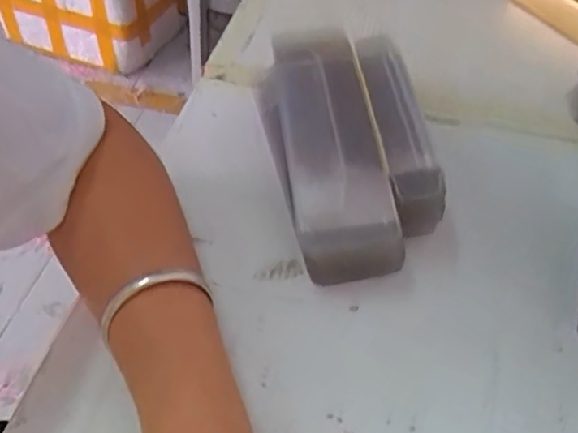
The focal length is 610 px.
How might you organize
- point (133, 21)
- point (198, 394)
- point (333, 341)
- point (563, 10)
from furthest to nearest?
point (133, 21) > point (563, 10) > point (333, 341) > point (198, 394)

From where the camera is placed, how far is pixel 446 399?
1.027ft

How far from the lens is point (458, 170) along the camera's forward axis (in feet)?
1.421

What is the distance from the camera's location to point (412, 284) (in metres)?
0.364

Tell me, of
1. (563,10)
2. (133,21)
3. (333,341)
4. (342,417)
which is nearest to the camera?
(342,417)

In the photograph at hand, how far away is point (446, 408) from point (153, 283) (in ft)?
0.526

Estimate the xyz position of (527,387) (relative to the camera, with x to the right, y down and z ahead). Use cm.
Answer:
(12.6, 9.1, 32.2)

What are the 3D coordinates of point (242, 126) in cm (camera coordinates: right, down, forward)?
(-3.5, -6.7, 45.2)

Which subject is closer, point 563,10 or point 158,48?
point 563,10

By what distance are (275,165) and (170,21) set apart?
1.514 meters

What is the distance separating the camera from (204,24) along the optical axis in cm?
126.4

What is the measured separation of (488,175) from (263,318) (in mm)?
201

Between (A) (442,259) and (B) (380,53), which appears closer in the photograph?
(A) (442,259)

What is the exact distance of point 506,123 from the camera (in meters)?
0.473

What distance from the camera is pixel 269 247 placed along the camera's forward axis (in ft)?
1.227

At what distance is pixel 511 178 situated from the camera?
0.430 meters

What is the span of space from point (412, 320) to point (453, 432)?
0.066 meters

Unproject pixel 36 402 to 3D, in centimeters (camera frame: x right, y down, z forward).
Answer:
(-12.6, 9.3, 30.3)

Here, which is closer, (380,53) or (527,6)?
(380,53)

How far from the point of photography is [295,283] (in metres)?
0.360

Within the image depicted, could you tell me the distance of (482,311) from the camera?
350 millimetres

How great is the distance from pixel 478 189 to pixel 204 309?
22.3 centimetres

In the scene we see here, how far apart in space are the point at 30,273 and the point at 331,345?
102.3 centimetres
